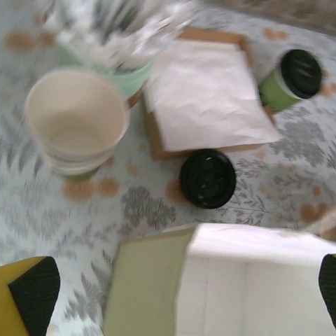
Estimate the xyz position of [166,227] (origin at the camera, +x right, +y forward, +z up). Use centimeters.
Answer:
(-0.2, 40.6, -8.9)

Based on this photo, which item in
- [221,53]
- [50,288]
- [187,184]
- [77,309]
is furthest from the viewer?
[221,53]

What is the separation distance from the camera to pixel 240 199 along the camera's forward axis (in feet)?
1.507

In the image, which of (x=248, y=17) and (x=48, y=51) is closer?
(x=48, y=51)

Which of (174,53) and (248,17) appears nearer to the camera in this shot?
(174,53)

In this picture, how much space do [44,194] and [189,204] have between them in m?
0.207

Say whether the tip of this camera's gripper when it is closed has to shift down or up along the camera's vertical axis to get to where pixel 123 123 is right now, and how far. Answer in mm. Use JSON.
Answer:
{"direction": "up", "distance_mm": 77}

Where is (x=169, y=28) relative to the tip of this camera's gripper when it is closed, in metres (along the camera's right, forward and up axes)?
(-0.006, 0.136, 0.152)

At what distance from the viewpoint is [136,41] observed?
215 millimetres

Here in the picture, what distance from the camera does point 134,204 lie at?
401mm

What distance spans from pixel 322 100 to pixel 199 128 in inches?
14.58

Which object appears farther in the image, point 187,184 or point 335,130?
point 335,130

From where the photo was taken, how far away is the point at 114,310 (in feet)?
1.025

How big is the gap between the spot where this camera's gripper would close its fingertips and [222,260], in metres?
0.350

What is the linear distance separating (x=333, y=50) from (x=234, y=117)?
44.4cm

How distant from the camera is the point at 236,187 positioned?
18.26 inches

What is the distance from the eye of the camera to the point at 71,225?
0.368 m

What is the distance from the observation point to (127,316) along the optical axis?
268 mm

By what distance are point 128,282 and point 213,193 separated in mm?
189

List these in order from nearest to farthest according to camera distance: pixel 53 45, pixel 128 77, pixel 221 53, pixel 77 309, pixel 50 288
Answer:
1. pixel 50 288
2. pixel 128 77
3. pixel 77 309
4. pixel 53 45
5. pixel 221 53

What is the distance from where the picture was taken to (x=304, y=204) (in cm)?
50.1

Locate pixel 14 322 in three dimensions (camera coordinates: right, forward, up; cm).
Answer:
(-4.1, 7.5, -4.1)

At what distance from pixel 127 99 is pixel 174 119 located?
3.79 inches

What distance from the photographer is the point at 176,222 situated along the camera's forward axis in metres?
0.414

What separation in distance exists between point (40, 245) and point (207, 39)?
422 mm

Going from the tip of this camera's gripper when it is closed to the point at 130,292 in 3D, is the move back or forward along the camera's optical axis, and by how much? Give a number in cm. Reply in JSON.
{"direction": "forward", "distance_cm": 18.5}

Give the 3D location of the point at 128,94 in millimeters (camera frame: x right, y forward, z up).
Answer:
(-46, 322, 85)
